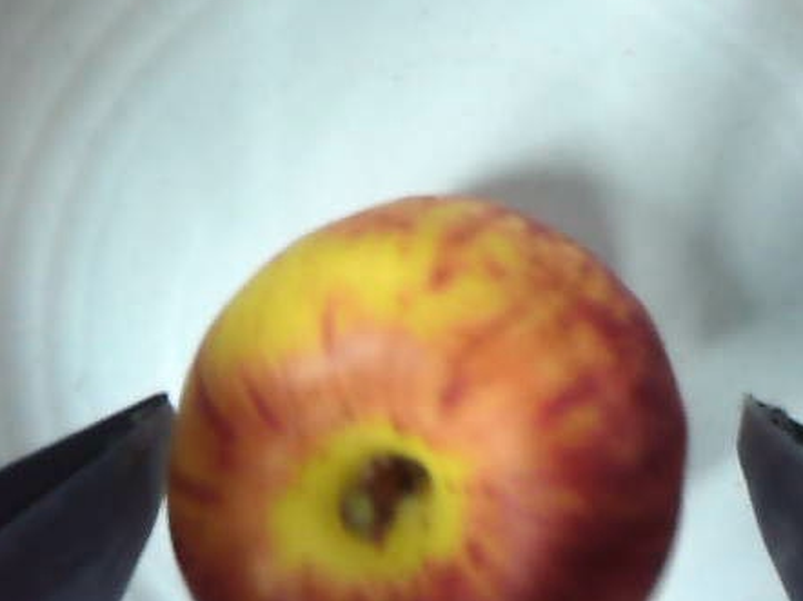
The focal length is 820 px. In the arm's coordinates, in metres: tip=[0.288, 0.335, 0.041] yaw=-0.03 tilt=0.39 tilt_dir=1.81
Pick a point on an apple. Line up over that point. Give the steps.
Apple: pixel (427, 523)
Where the gripper would land: (475, 416)
Offset right in the image ≈ -0.001 m
Offset up in the image ≈ -0.005 m
Image right, in the arm's axes = (cos(yaw), sin(yaw)) = (cos(-0.03), sin(-0.03)) = (1.000, -0.030)
Image up, in the arm's axes = (-sin(yaw), cos(yaw)) = (0.030, 1.000)
Move = offset right × image right + offset up × image up = -0.001 × (1.000, -0.030) + (-0.005) × (0.030, 1.000) = (-0.001, -0.005) m
Goal = tip + move = (0.288, 0.335) + (-0.001, -0.005) = (0.287, 0.330) m
Distance to move = √((-0.001)² + (-0.005)²) = 0.005 m
Lined up already (within 0.02 m)? 0.005 < 0.02, so yes
